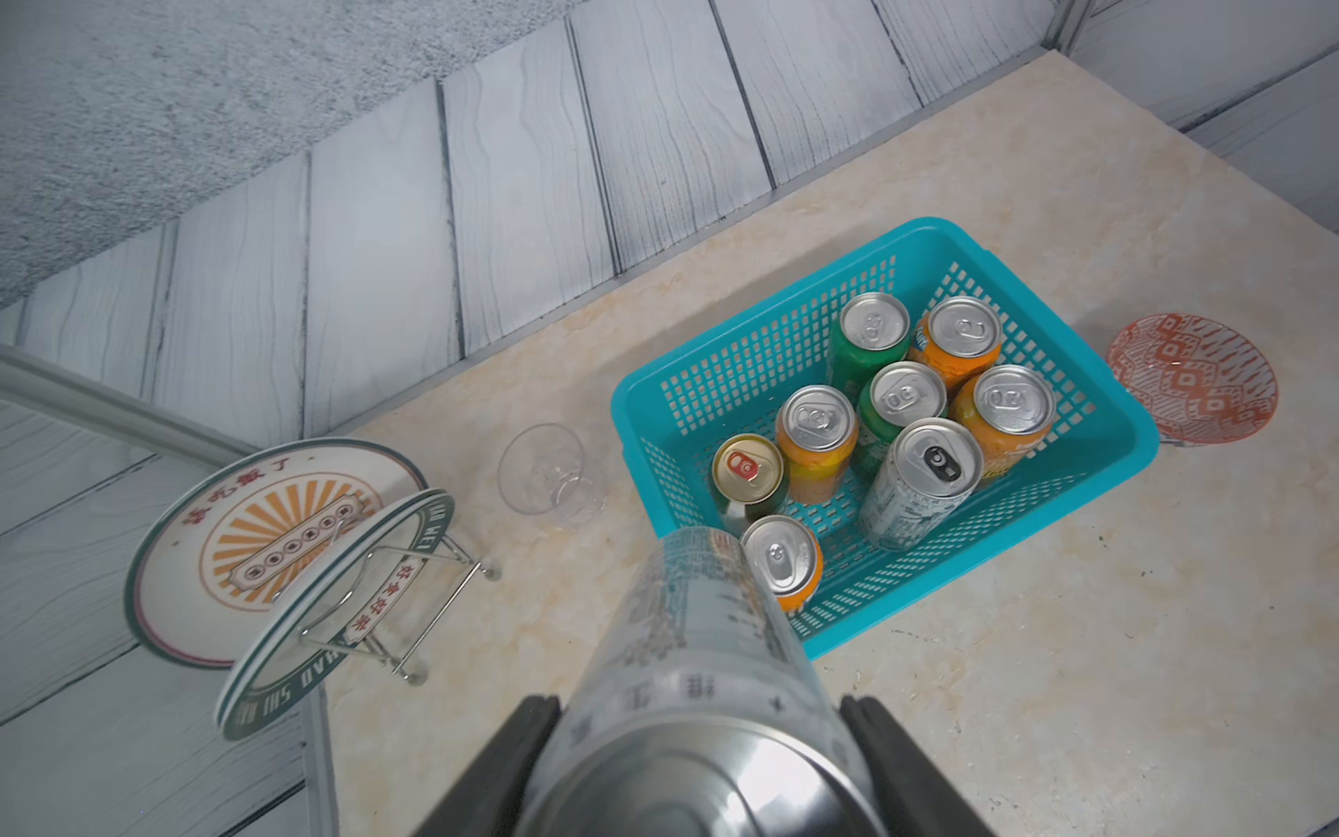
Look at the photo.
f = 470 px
The gold-topped can at pixel (750, 480) less wide than 9 centimetres? Answer yes or no. Answer: Yes
Estimate the distance from the camera to the orange can at pixel (959, 335). A rough figure will do. Answer: 36 centimetres
Is the slim can at pixel (927, 478) or is the gold-topped can at pixel (750, 480) the farther one from the camera? Answer: The gold-topped can
